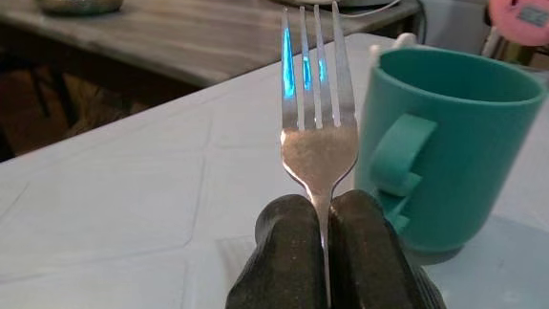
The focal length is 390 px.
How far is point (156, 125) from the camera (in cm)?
32.3
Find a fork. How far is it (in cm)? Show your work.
Pixel: (319, 148)
Endpoints: (282, 158), (356, 158)
Size in pixels = 356 - 282 = 74 px
True size ≈ 2.2 cm
Distance from the camera = focal length · true size / size in pixels = 390 · 2.2 / 74 = 11.6 cm
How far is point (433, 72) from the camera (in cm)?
21.3
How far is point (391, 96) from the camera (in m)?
0.156
